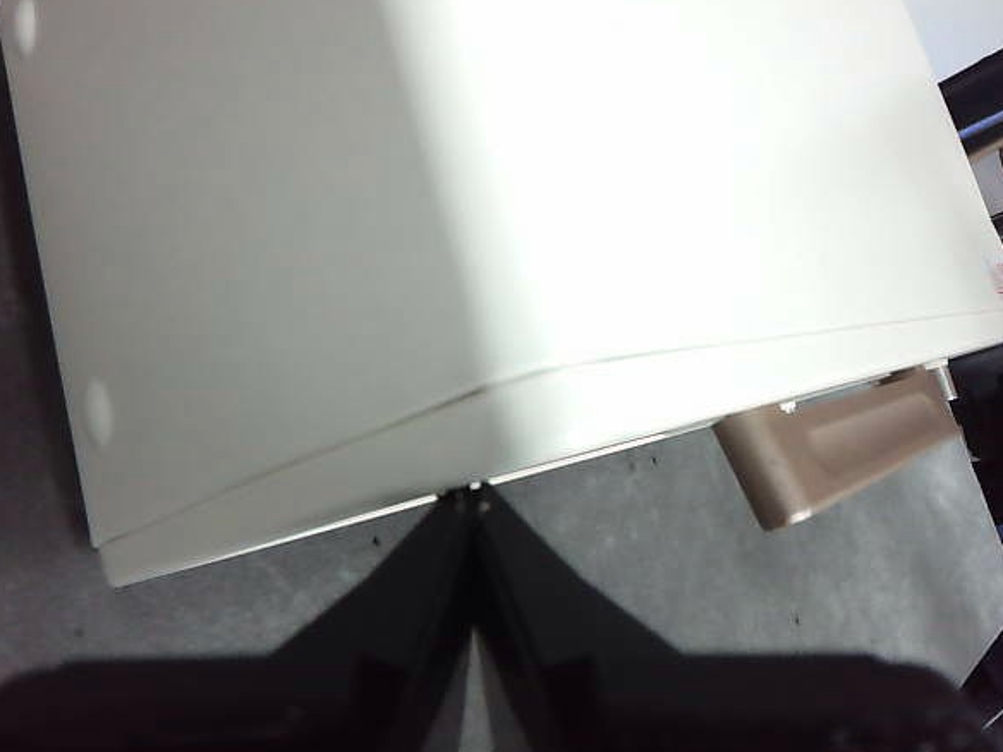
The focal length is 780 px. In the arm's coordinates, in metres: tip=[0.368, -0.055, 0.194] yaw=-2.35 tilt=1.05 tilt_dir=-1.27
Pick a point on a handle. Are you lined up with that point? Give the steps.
Handle: at (837, 442)
Spot straight below the gripper: (106, 667)
Offset right in the image ~ 0.111 m
Offset up in the image ~ 0.042 m
Image right, in the arm's axes = (cos(yaw), sin(yaw)) = (cos(-2.35), sin(-2.35)) = (-0.703, -0.711)
Image up, in the arm's axes = (-sin(yaw), cos(yaw)) = (0.711, -0.703)
Move = offset right * image right + offset up * image up = 0.111 * (-0.703, -0.711) + 0.042 * (0.711, -0.703) = (-0.048, -0.108) m
Goal = tip + move = (0.368, -0.055) + (-0.048, -0.108) = (0.320, -0.163) m
Length of the move = sqrt((-0.048)**2 + (-0.108)**2) = 0.118 m
Lined up (within 0.02 m)? 0.118 >= 0.02, so no
